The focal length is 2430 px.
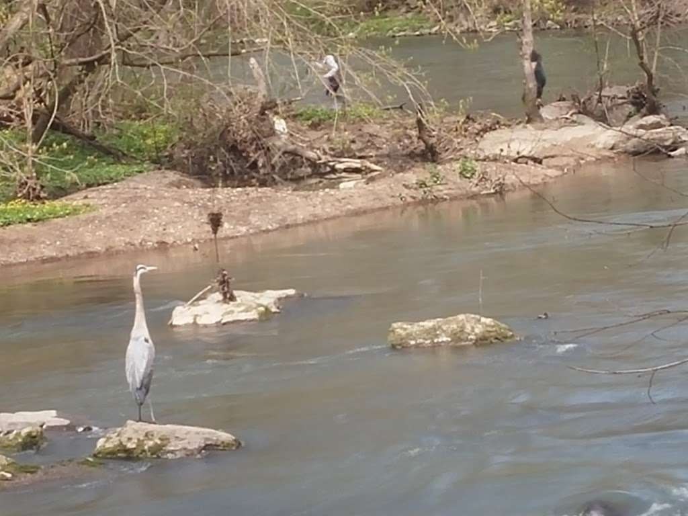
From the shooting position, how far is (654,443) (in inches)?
622

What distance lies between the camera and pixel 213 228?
29257 mm

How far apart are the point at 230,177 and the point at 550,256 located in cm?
1201

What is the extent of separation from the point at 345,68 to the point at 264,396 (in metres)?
16.9

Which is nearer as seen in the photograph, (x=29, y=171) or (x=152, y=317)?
(x=152, y=317)

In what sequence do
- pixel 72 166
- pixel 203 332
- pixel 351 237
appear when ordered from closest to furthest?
pixel 203 332
pixel 351 237
pixel 72 166

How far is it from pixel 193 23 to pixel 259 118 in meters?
2.18

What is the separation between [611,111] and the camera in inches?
1760

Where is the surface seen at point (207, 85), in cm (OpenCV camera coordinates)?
(-213, -269, 3789)

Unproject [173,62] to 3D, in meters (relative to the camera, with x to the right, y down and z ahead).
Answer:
(-2.63, -3.01, 37.49)

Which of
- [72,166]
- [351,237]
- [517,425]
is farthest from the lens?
[72,166]

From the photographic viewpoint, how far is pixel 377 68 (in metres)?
36.5

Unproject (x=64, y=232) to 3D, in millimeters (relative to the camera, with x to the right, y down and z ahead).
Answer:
(-3796, -342, 32937)

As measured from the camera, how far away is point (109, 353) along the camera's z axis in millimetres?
22855

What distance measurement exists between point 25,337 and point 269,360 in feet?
13.7

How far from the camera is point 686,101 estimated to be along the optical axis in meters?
48.7

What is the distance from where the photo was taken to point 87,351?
23027mm

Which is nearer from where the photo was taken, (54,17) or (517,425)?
(517,425)

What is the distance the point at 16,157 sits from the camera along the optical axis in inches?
1335

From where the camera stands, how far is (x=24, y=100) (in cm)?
3597

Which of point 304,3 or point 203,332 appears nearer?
point 203,332

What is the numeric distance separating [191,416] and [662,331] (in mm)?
4587

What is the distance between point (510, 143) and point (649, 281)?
51.2 ft
